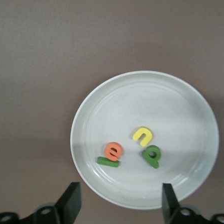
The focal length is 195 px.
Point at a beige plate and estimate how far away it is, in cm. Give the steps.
Pixel: (174, 110)
Endpoints: (70, 140), (219, 140)
Apparent size = 219 − 70 = 149 px
Physical size ≈ 19.8 cm
Depth = focal length × physical size / apparent size = 195 × 19.8 / 149 = 25.9 cm
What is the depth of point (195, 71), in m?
0.260
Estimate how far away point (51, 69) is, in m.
0.261
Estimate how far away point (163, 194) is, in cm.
14.4
